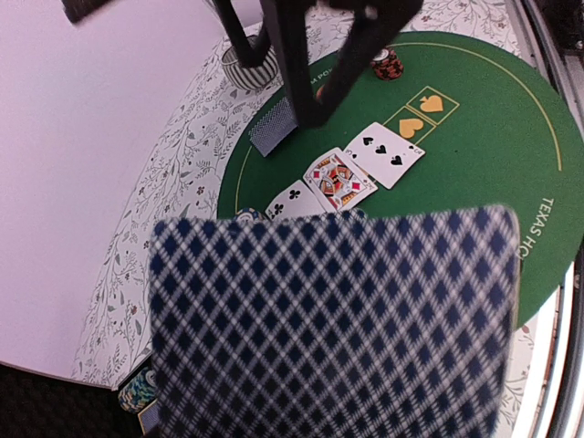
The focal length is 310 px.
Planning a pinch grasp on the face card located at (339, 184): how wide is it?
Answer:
6 cm or so.
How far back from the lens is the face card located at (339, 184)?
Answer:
Roughly 35 cm from the viewpoint.
